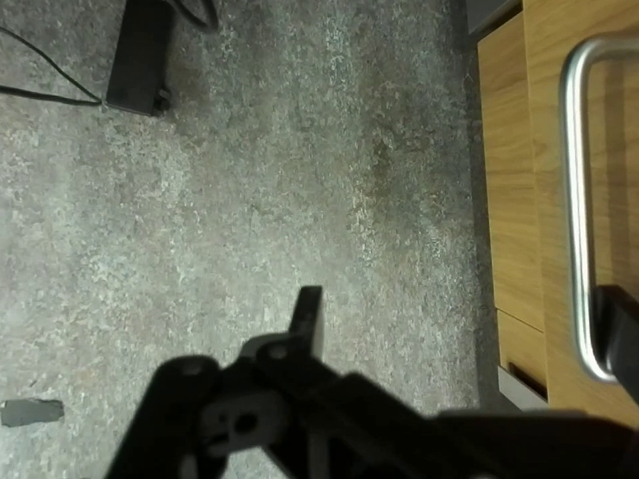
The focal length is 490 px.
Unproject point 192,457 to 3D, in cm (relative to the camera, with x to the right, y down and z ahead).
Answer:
(-2.3, 3.9, 8.9)

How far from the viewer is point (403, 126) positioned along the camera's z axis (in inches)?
34.23

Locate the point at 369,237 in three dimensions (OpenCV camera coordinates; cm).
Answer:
(9.1, -0.4, 88.5)

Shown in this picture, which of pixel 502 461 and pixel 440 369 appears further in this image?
pixel 440 369

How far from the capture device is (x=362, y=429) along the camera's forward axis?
8.4 centimetres

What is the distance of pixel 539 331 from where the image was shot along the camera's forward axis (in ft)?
2.28

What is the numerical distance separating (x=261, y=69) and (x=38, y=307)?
21.56 inches

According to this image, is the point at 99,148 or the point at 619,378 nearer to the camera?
the point at 619,378

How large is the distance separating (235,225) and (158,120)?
0.21 metres

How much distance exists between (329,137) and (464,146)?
25.2 centimetres

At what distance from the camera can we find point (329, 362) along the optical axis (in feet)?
2.97

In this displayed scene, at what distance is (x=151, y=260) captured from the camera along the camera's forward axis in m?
0.86

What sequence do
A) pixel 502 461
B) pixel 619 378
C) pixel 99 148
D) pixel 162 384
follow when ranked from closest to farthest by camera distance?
pixel 502 461 → pixel 162 384 → pixel 619 378 → pixel 99 148

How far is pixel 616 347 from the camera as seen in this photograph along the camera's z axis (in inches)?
5.38

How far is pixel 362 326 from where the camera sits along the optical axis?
35.49 inches

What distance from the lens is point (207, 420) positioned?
0.10m

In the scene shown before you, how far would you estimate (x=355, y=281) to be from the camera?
0.89 m

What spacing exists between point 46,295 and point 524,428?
2.994 ft

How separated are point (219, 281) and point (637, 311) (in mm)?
794

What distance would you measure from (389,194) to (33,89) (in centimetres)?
60.4

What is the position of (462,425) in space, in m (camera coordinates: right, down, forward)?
(0.027, 0.036, 0.092)

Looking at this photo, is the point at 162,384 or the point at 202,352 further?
the point at 202,352

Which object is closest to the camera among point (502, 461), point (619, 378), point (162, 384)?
point (502, 461)
